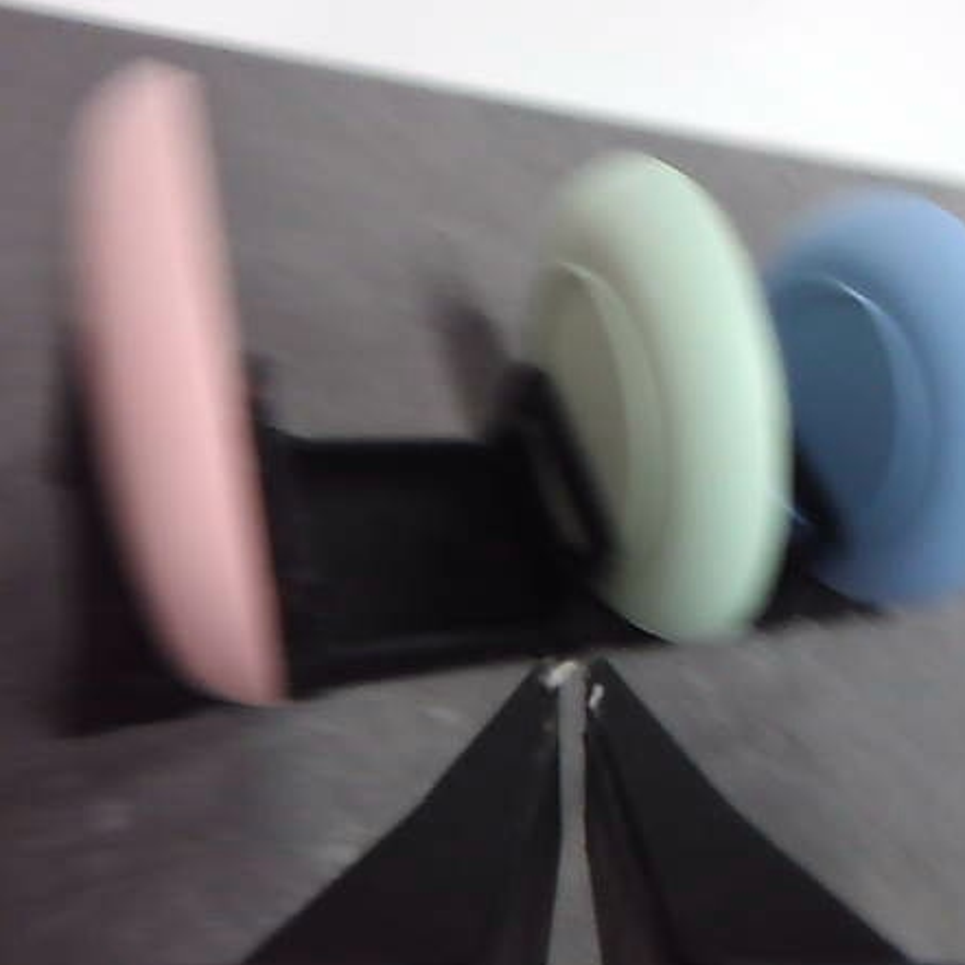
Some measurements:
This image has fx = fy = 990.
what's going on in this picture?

it's a blurry, tilted view of pink, light green and blue plates standing upright in a black rack on a dark grey surface, with a gripper's black fingers in front.

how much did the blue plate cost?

i can't tell what it cost from a photo.

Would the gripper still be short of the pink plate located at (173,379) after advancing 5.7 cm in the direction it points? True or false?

true

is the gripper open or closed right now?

it looks closed or very nearly so, with the tips of its two black fingers almost touching.

